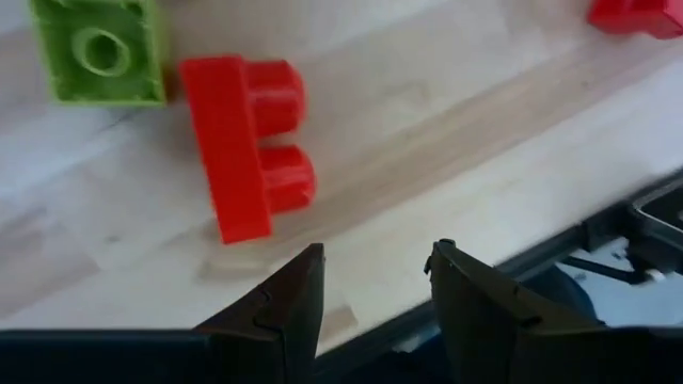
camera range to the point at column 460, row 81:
155 millimetres
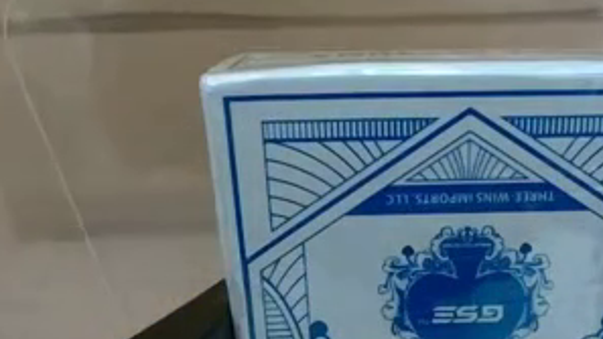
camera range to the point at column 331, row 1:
132 millimetres
